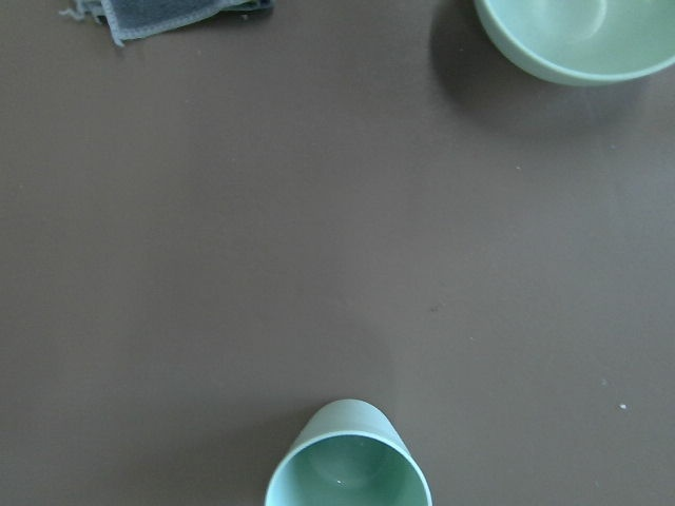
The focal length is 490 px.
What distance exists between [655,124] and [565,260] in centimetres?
10.0

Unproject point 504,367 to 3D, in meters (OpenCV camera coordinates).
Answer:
(0.103, 0.072, 0.303)

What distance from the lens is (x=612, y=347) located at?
0.30 m

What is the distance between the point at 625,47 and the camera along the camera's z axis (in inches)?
10.70

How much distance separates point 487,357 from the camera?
30.4cm

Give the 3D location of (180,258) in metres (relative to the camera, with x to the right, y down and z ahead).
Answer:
(-0.100, 0.005, 0.310)

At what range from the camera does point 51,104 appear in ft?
1.02

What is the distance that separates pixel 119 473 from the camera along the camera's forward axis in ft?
1.02

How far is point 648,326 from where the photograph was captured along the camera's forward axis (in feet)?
0.99

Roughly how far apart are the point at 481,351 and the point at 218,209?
0.615 feet

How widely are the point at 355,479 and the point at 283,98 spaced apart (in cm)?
24.2

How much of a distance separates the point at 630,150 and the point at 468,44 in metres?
0.12

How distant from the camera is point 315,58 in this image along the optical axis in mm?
306

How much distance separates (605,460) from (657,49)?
9.49 inches

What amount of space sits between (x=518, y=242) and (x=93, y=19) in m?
0.30

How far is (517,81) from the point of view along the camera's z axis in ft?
0.99

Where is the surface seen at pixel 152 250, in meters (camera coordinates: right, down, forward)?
(-0.119, -0.001, 0.311)

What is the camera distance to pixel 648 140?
0.984ft
